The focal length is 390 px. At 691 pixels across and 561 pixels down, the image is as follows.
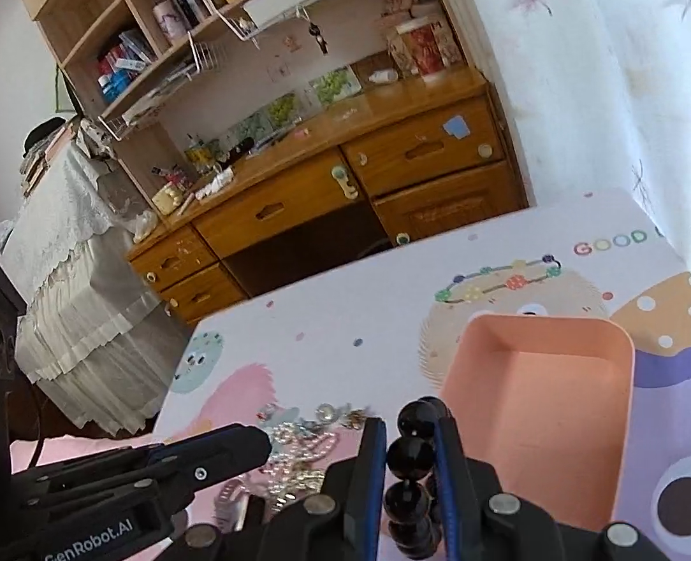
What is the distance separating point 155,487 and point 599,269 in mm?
376

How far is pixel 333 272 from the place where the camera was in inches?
20.99

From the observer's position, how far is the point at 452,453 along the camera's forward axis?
0.087 metres

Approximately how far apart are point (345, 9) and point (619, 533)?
1.392 meters

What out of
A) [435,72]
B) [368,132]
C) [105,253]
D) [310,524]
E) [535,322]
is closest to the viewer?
[310,524]

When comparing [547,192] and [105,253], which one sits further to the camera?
[105,253]

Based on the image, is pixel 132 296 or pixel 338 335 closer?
pixel 338 335

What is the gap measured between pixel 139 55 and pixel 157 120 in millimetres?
354

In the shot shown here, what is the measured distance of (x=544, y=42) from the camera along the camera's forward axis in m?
0.351

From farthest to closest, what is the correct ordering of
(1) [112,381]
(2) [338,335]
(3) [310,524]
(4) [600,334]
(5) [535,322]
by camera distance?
1. (1) [112,381]
2. (2) [338,335]
3. (5) [535,322]
4. (4) [600,334]
5. (3) [310,524]

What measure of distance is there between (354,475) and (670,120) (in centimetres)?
32.4

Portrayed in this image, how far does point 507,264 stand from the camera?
0.380 m

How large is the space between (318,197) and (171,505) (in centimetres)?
88.4

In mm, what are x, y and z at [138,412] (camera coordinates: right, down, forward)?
(-1031, 594, 1620)

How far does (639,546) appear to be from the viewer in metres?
0.042

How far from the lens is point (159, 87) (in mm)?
989

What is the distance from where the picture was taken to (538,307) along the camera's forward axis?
319 millimetres

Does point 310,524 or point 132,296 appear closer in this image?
point 310,524

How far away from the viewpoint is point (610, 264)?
1.011 feet

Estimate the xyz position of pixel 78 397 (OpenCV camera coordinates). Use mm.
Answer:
(-1485, 560, 1691)

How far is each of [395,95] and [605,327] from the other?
0.887 m

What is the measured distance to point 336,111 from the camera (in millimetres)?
1107

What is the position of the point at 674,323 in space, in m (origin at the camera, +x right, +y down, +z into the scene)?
(0.262, 0.027, 0.229)
